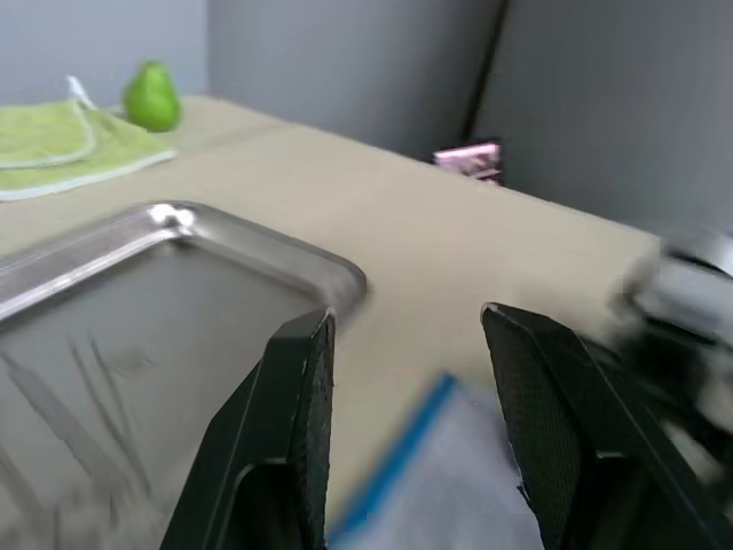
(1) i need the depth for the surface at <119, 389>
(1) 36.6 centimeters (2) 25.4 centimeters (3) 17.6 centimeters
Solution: 2
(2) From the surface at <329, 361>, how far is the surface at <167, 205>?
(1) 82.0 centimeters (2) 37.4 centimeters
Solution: 2
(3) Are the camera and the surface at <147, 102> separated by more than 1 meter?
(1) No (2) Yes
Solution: 1
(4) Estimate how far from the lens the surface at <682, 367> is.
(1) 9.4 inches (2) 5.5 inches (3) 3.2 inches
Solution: 1
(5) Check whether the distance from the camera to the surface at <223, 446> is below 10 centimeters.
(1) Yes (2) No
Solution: 1
